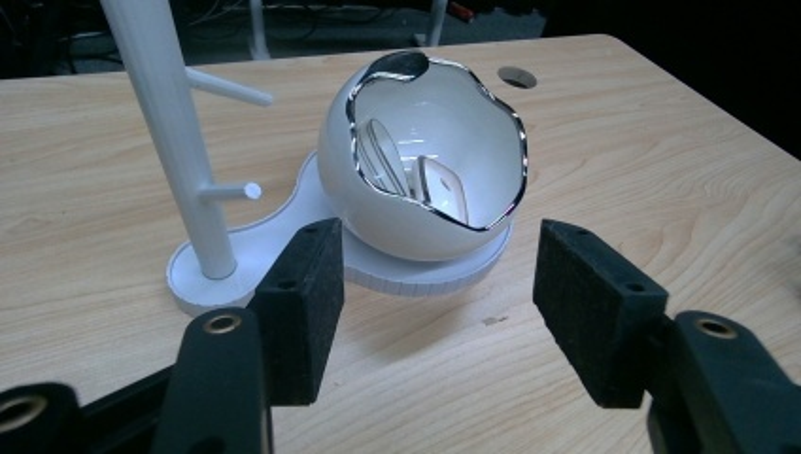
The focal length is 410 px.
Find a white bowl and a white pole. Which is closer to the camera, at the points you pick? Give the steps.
White bowl: pixel (424, 161), depth: about 29.9 cm
White pole: pixel (187, 176), depth: about 18.7 cm
Comparison: 18.7 < 29.9
Answer: white pole
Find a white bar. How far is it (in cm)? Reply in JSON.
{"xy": [206, 82], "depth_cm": 17.5}
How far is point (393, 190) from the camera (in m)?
0.278
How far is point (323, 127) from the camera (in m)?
0.239
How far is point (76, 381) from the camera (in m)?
0.211
